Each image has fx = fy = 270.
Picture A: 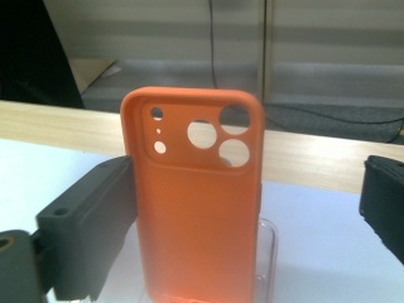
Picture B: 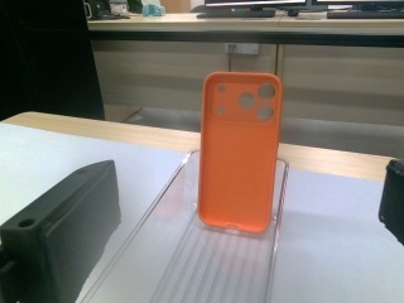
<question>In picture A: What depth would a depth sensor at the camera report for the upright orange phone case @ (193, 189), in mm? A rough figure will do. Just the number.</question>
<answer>161</answer>
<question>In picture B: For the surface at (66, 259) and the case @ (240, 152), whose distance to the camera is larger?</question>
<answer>case @ (240, 152)</answer>
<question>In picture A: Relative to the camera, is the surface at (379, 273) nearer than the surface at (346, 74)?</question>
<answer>Yes</answer>
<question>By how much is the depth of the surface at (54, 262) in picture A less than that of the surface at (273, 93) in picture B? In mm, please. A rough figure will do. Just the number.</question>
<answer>184</answer>
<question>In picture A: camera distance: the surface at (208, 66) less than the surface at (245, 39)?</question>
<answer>No</answer>
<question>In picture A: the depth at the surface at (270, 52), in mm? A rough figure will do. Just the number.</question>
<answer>1292</answer>
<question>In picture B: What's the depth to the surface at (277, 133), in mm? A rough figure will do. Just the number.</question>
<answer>254</answer>
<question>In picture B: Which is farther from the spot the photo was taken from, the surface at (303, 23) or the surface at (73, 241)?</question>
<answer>surface at (303, 23)</answer>
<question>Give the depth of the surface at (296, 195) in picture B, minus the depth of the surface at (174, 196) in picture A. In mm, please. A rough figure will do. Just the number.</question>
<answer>153</answer>
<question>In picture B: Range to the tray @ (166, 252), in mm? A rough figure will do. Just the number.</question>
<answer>267</answer>
